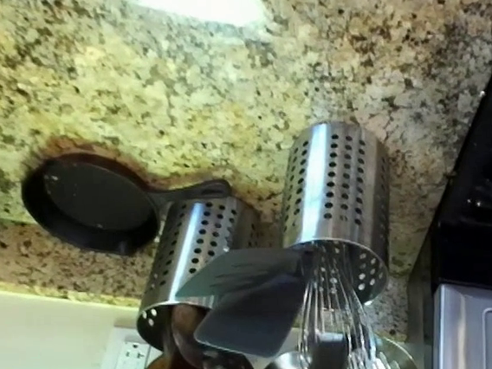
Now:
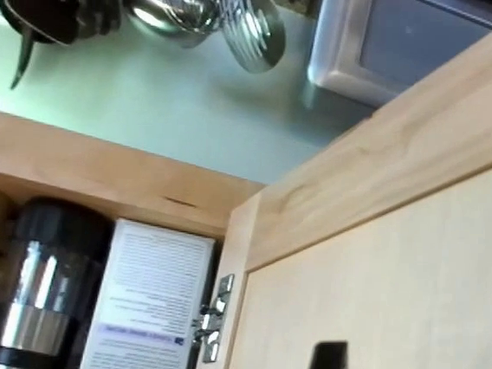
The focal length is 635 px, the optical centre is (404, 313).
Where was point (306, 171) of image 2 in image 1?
out of view
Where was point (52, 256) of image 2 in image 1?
out of view
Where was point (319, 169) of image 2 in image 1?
out of view
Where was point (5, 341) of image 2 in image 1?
out of view
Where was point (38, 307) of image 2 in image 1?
out of view
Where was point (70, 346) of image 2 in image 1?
out of view
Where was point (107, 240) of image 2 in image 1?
out of view
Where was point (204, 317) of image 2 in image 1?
out of view
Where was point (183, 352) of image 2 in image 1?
out of view
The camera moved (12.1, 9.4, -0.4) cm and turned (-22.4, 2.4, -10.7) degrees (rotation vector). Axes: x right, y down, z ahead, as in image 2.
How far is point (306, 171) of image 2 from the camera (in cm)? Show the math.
In image 1: out of view, so can't triangulate
Estimated depth ≈ 34.4 cm
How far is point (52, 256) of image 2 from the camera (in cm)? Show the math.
In image 1: out of view, so can't triangulate
Estimated depth ≈ 45.2 cm
